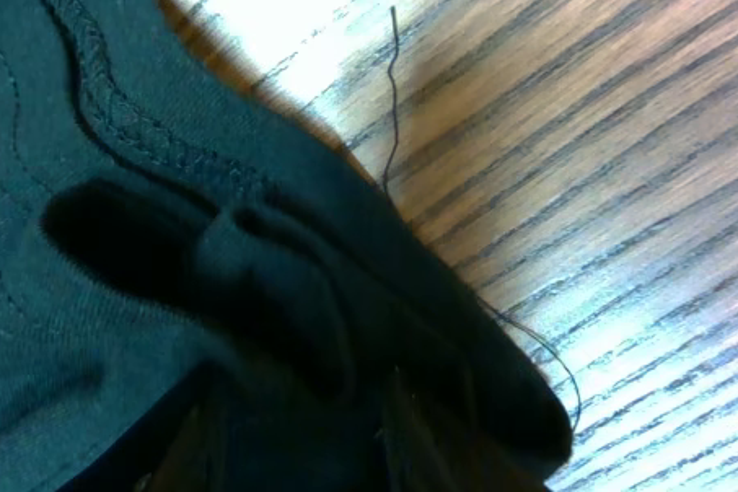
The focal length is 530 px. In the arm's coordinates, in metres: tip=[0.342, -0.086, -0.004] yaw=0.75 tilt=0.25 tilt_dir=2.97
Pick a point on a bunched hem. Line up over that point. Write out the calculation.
Bunched hem: pixel (292, 272)
Going straight down, the gripper lands at: (302, 390)
Gap right in the picture ≈ -0.002 m
Gap up in the picture ≈ 0.021 m
Picture right, in the arm's axes = (cos(yaw), sin(yaw)) = (cos(0.75), sin(0.75)) = (0.732, 0.682)
Picture up, in the arm's axes = (-sin(yaw), cos(yaw)) = (-0.682, 0.732)
Move = gap right × picture right + gap up × picture up = -0.002 × (0.732, 0.682) + 0.021 × (-0.682, 0.732) = (-0.016, 0.014) m
Target = tip + move = (0.342, -0.086) + (-0.016, 0.014) = (0.326, -0.072) m
Distance to move = √((-0.016)² + 0.014²) = 0.021 m
Lined up to begin with (within 0.02 m)? 0.021 ≥ 0.02, so no
